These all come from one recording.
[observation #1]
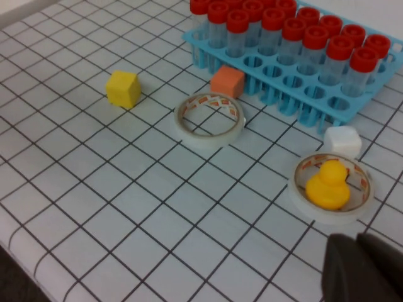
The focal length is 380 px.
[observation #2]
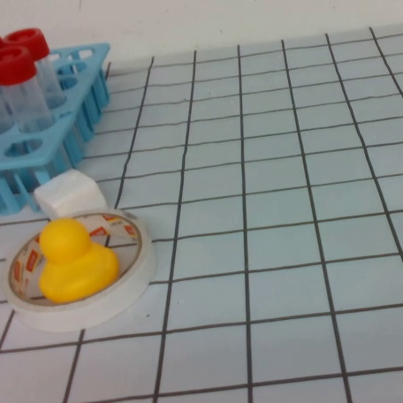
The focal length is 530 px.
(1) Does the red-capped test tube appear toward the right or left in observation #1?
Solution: Right.
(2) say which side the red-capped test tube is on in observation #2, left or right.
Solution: Left.
